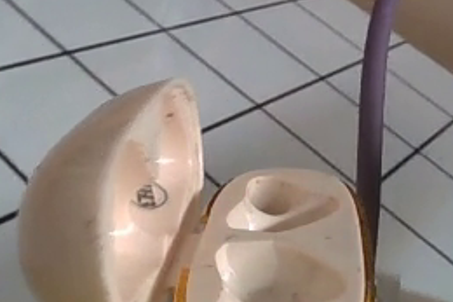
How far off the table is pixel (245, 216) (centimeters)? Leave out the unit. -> 19.7
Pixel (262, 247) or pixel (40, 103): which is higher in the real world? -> pixel (262, 247)
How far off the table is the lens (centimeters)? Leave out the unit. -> 25.3
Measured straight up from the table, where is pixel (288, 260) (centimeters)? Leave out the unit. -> 20.0
